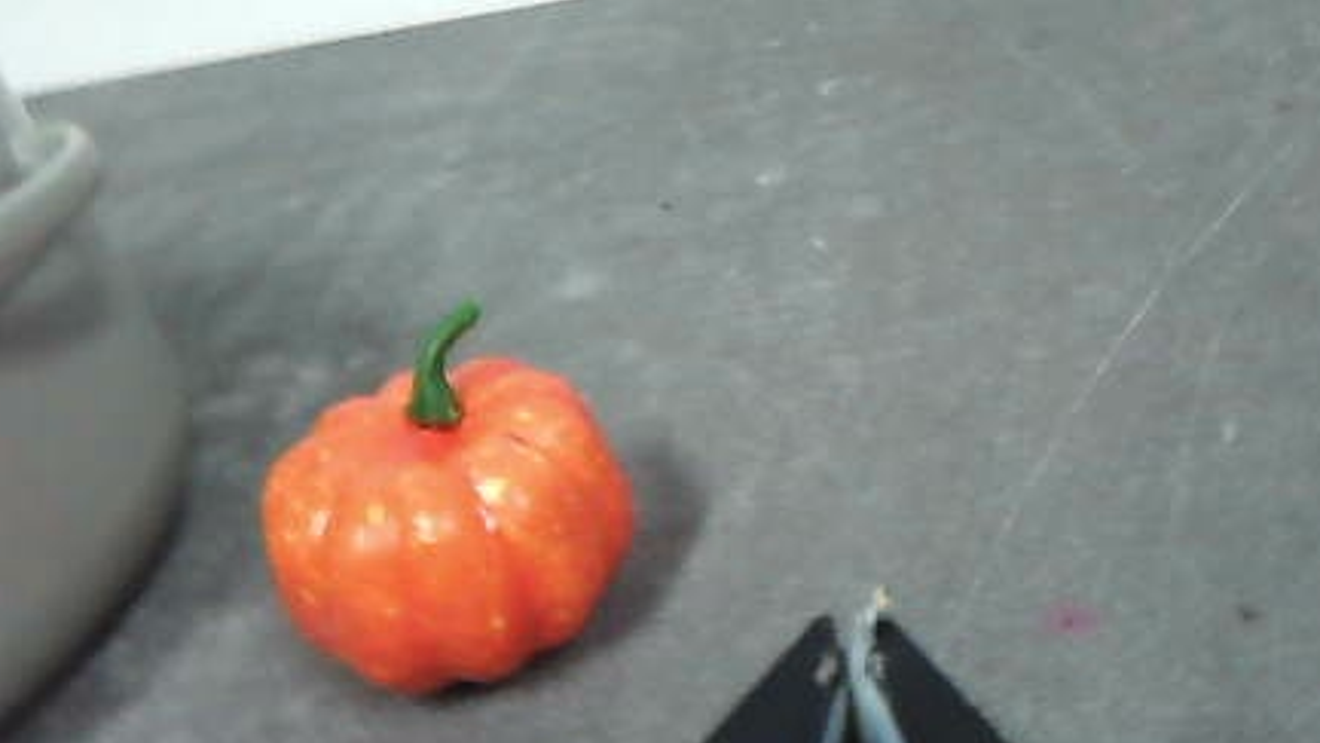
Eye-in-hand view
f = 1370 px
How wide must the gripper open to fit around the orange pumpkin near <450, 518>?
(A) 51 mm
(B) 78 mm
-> (B) 78 mm
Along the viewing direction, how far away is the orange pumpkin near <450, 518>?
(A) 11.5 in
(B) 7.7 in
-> (A) 11.5 in
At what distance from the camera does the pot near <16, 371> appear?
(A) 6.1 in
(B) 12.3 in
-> (B) 12.3 in
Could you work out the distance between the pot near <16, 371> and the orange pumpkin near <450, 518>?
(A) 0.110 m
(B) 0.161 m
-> (A) 0.110 m
